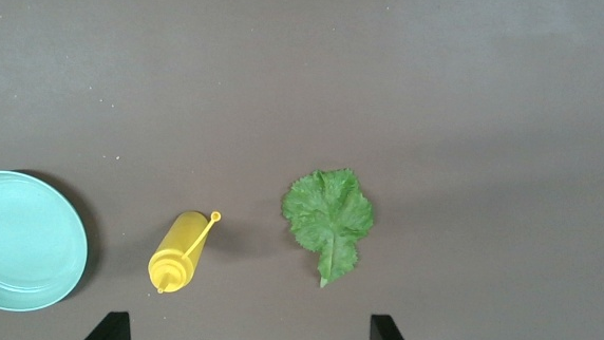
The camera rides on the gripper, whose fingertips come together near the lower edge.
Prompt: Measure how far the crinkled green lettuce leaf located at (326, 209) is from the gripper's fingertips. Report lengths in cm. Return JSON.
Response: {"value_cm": 40.1}

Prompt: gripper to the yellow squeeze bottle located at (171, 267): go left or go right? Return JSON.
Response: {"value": "left"}

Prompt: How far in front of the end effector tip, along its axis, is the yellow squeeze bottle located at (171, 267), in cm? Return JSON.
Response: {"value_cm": 25.1}

